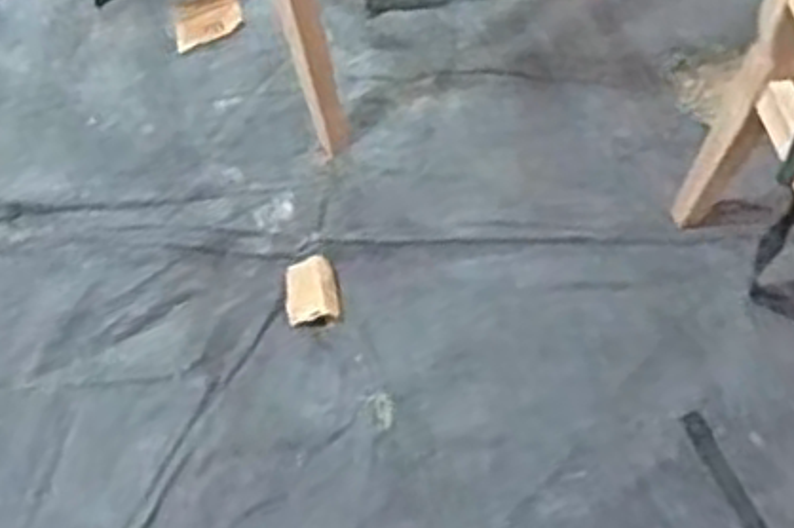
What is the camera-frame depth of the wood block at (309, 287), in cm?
156.4
